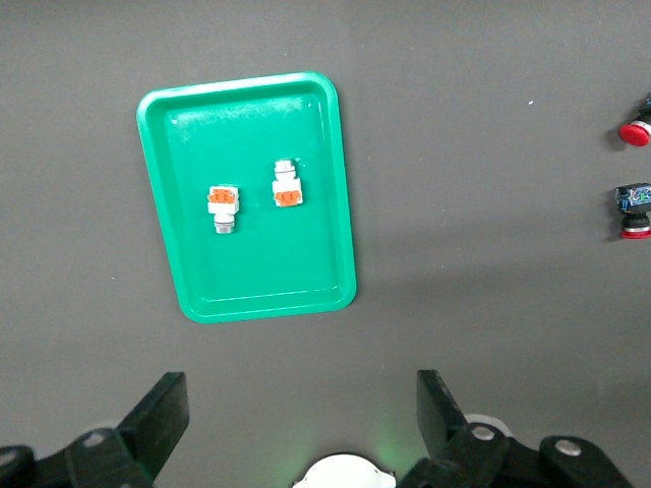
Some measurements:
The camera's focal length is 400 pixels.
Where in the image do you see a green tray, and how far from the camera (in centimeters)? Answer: <264, 275>, 60 cm
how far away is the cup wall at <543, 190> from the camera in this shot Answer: No cup wall visible.
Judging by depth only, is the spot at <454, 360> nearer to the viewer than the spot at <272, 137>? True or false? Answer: False.
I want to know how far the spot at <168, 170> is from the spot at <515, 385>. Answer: About 64 cm.
